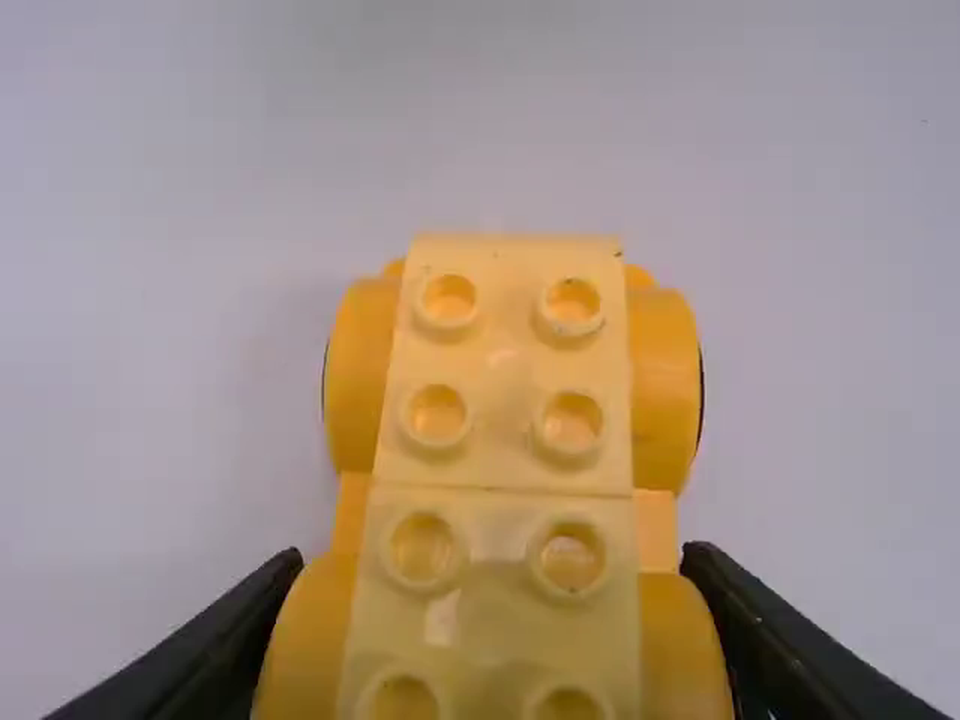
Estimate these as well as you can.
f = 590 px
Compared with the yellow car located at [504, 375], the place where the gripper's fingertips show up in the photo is lower.
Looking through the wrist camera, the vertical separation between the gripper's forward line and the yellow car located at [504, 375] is 1.5 in up.
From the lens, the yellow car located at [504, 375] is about 3.0 in away.
